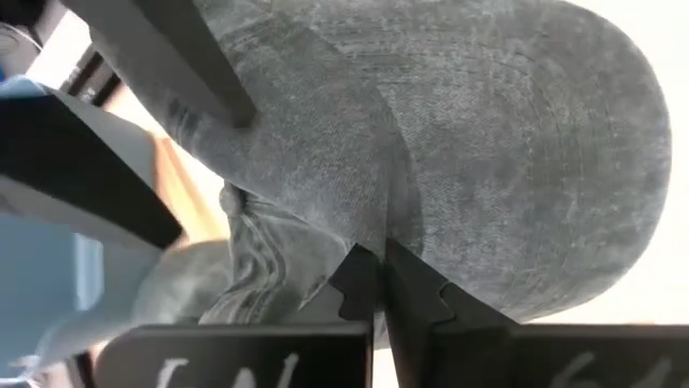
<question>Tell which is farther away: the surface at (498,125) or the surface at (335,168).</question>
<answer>surface at (498,125)</answer>
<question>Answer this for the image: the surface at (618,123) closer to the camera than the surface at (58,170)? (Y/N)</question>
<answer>N</answer>
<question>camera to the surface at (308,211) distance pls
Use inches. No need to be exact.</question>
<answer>4</answer>
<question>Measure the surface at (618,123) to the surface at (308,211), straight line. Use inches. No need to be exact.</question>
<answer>5</answer>
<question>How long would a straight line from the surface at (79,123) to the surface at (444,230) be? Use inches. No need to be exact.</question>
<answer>5</answer>
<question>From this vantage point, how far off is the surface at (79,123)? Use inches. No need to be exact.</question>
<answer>4</answer>
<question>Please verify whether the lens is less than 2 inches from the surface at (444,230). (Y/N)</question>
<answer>N</answer>
